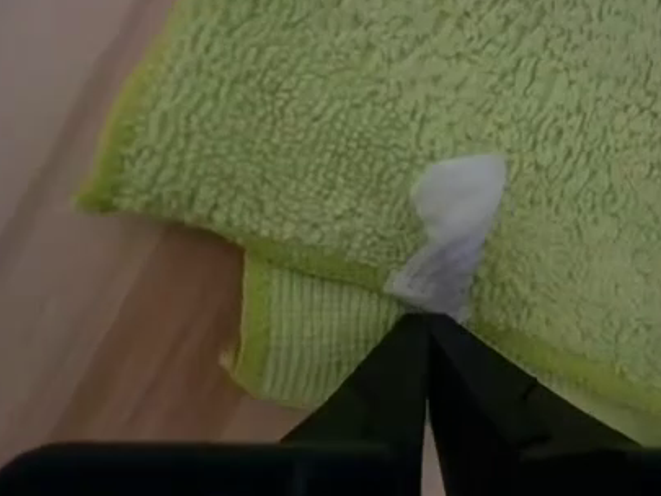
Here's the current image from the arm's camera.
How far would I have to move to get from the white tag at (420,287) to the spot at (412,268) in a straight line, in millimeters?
4 mm.
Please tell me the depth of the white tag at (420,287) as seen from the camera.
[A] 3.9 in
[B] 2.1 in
A
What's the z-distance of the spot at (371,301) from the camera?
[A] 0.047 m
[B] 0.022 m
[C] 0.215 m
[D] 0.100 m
D
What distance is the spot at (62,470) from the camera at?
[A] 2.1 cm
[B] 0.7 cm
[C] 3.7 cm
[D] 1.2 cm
C
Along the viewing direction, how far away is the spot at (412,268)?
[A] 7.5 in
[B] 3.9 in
B
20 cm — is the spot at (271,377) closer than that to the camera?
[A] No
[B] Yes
B
